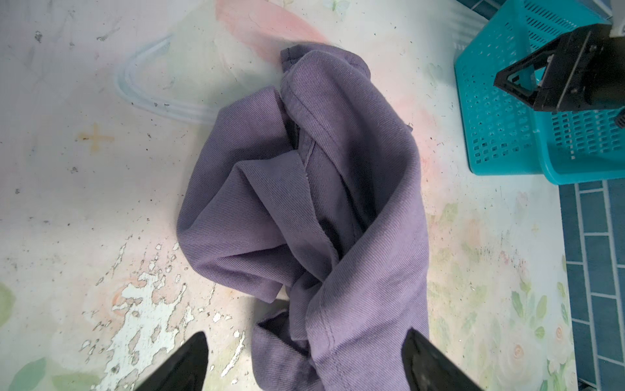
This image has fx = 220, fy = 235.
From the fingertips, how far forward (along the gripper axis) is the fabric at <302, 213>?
0.078 m.
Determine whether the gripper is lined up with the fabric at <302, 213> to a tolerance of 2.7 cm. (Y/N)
Y.
